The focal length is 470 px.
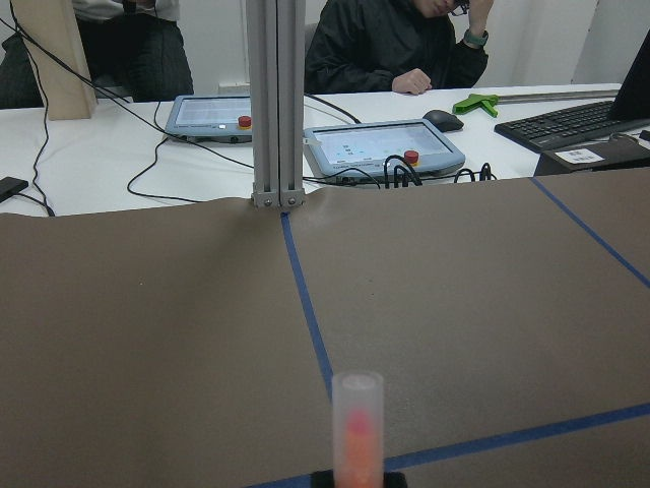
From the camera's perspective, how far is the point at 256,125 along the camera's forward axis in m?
0.565

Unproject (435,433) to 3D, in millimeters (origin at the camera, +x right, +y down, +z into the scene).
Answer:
(90, 153, 385)

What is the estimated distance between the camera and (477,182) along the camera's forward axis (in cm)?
72.0

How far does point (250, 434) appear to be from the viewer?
379mm

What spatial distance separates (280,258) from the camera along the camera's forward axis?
0.558 m

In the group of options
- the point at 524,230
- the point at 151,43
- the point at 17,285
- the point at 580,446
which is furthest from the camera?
the point at 151,43

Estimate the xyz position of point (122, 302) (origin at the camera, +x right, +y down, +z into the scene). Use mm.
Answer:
(-211, 59, 490)

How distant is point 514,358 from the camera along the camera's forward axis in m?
0.451

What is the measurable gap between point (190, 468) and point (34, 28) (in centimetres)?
102.0

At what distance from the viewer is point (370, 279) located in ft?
1.752

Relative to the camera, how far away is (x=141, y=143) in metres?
1.024

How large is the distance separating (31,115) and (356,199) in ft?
2.976

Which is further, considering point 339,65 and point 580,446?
point 339,65

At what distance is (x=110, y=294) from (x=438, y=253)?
1.234ft

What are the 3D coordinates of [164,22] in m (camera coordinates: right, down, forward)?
(-0.468, -0.648, 1.368)

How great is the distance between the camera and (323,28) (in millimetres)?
1380

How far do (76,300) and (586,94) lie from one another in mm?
1445

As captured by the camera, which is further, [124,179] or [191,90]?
[191,90]

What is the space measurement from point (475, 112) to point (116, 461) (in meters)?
1.164

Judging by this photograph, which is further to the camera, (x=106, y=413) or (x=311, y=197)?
(x=311, y=197)

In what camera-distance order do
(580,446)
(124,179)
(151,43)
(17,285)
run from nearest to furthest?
(580,446), (17,285), (124,179), (151,43)

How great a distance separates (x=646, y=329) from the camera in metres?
0.487

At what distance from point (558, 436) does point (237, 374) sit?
0.276 meters
